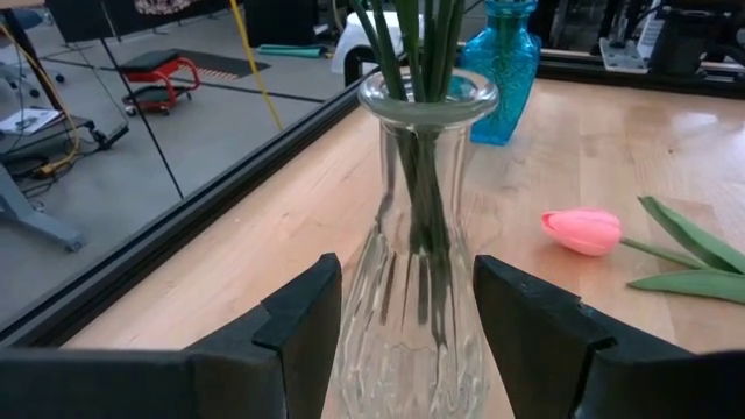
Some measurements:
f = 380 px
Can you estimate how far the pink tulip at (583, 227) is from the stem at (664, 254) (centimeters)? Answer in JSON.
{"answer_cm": 6.0}
